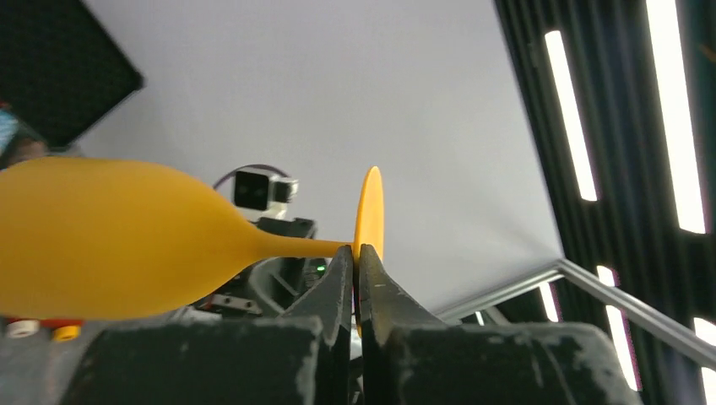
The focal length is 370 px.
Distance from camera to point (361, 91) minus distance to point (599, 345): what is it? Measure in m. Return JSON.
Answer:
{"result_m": 0.8}
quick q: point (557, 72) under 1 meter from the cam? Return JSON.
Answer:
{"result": false}
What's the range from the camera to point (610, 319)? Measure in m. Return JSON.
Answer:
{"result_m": 2.7}
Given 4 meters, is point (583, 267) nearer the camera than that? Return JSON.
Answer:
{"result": true}
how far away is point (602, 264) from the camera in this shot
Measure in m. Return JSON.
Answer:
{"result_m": 2.6}
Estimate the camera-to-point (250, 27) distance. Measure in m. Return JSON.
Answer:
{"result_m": 0.8}
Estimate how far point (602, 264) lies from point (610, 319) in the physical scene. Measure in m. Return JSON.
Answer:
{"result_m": 0.4}
